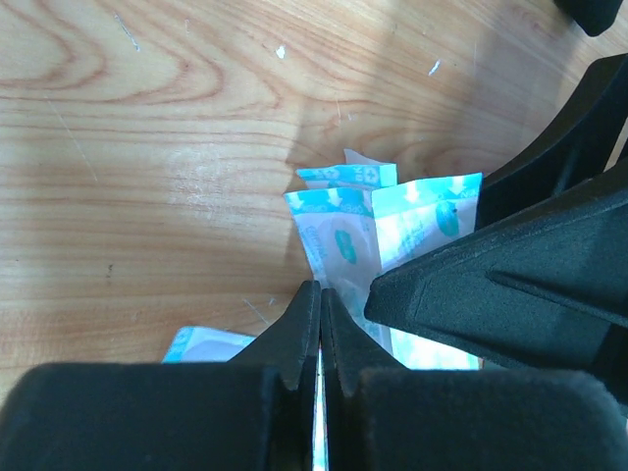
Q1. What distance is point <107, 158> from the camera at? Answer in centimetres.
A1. 10.6 cm.

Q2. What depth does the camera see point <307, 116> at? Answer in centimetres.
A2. 13.3 cm.

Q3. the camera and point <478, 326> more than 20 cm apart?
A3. No.

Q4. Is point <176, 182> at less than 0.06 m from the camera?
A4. No.

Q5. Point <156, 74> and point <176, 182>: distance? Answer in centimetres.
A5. 2.8 cm.

